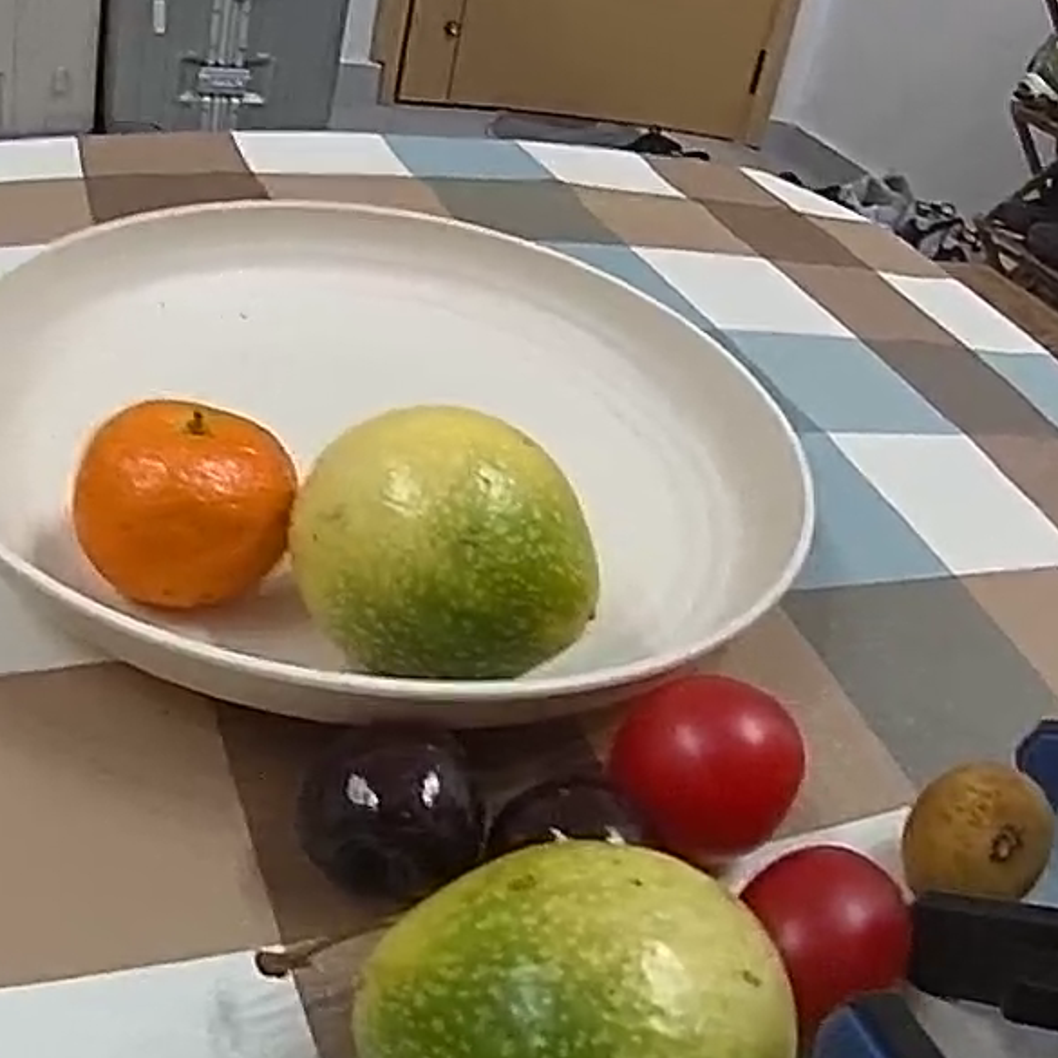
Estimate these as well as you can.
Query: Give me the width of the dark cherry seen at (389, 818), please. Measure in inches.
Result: 1.2 inches
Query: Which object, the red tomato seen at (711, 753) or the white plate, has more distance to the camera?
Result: The white plate
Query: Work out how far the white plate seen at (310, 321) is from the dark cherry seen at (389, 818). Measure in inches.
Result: 7.4 inches
